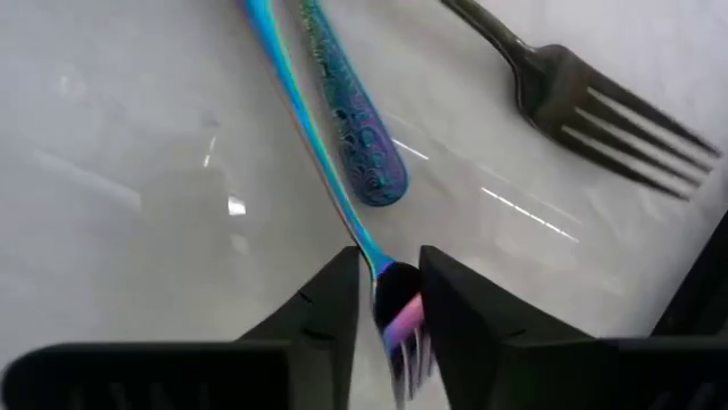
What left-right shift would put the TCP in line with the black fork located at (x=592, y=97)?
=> Right: 7.1 centimeters
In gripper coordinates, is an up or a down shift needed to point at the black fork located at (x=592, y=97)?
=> Up
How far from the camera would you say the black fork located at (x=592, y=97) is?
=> 13.1 centimeters
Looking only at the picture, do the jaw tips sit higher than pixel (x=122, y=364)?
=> Yes
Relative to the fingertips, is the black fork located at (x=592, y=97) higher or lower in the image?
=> Higher
